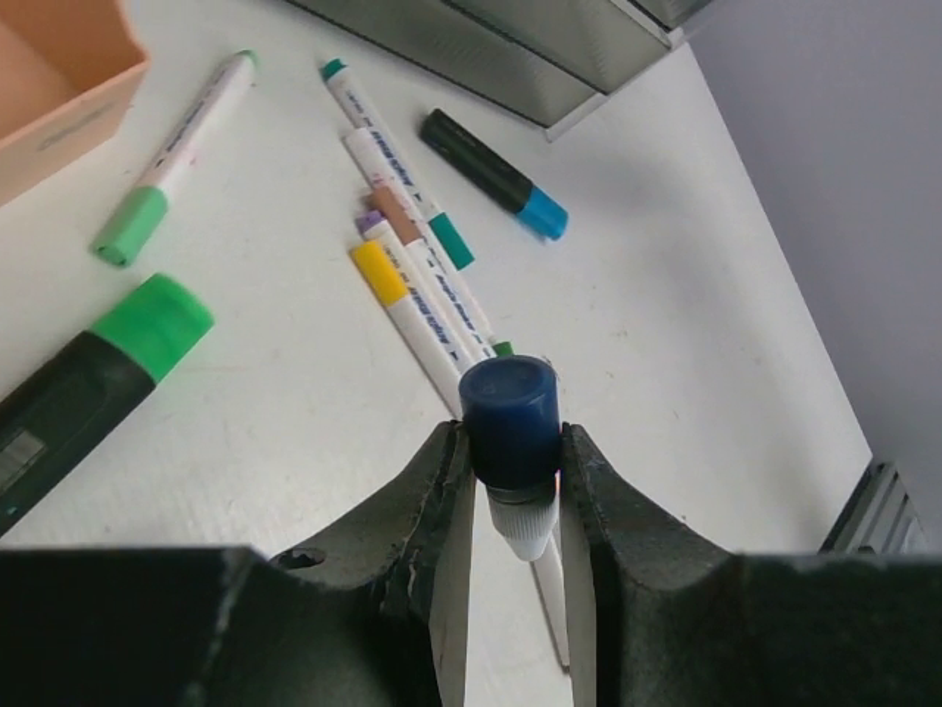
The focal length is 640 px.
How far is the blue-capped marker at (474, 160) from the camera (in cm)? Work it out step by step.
Actual size ≈ 10.8 cm
Endpoints: (424, 121), (564, 231)
Size in the image = √((564 − 424)² + (231 − 121)²) = 178 px
Depth = focal length × actual size / size in the image = 640 × 10.8 / 178 = 38.8 cm
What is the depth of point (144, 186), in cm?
23.0
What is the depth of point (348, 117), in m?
0.33
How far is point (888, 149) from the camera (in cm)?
73.3
